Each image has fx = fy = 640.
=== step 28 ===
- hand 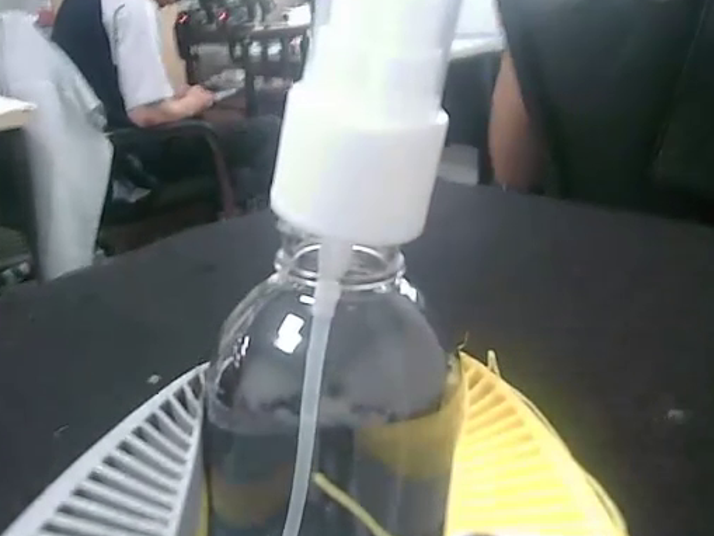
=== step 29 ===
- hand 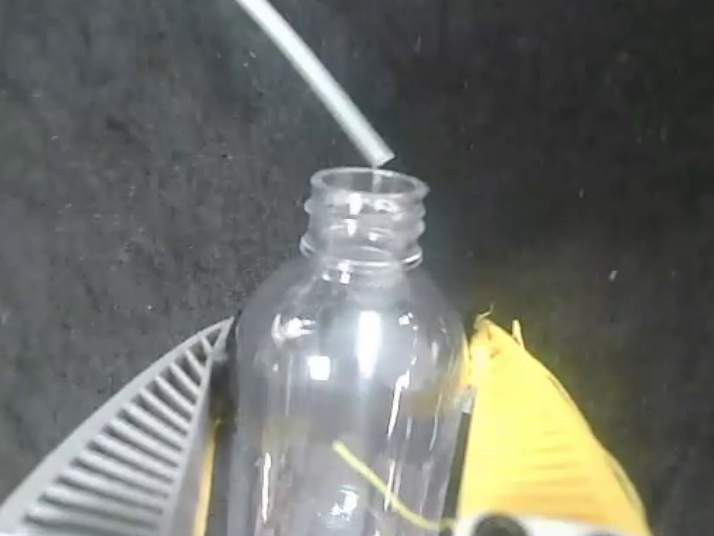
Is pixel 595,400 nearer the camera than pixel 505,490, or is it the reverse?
pixel 505,490
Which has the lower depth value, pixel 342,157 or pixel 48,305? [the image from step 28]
pixel 342,157
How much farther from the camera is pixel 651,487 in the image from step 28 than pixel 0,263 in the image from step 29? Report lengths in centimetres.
5.5
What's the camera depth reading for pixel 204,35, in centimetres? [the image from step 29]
14.0
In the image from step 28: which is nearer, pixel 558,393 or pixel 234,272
pixel 558,393
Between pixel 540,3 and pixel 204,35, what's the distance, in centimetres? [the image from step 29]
7.3
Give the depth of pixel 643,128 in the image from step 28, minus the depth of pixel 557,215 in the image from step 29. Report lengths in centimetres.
42.9
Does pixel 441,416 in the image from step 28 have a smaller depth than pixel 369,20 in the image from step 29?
yep
